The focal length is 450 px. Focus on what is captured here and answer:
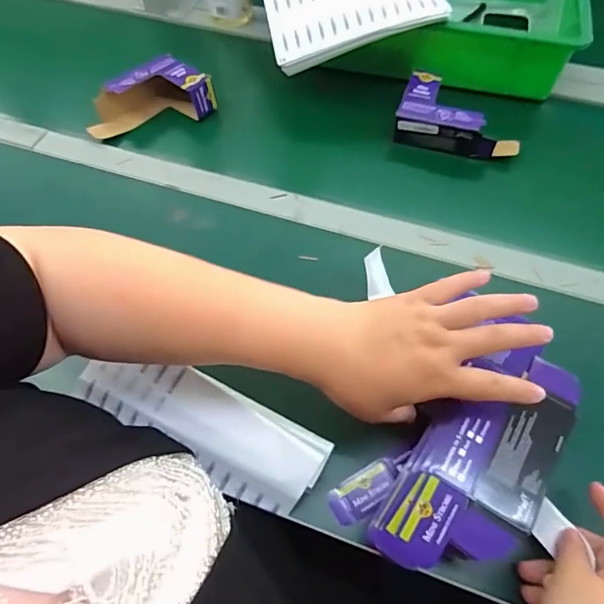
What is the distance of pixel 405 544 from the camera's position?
313mm

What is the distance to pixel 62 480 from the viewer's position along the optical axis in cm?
22.0

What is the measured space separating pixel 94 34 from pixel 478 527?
95.4 centimetres

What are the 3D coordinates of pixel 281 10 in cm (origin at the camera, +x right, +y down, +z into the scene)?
(-2.7, -37.6, 58.4)

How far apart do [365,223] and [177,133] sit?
0.305 m

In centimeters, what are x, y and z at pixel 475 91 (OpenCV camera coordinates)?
(24.8, -30.2, 64.9)

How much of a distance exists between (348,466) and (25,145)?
0.584 metres

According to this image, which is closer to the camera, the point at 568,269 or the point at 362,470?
the point at 362,470

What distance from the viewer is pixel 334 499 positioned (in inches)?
14.96

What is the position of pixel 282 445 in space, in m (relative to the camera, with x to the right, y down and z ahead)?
(-0.015, 0.114, 0.360)

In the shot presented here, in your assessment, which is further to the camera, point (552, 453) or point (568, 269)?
point (568, 269)

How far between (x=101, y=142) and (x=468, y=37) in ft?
1.650

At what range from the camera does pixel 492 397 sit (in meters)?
0.301

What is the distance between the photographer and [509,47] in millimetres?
587

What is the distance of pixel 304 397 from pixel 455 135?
1.241 ft

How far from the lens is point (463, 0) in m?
0.734

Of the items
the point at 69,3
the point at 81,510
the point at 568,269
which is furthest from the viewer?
the point at 69,3

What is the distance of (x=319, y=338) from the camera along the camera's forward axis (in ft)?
0.944

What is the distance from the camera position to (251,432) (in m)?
0.367

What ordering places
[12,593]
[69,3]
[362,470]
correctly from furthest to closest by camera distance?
1. [69,3]
2. [362,470]
3. [12,593]

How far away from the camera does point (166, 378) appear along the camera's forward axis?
0.385m
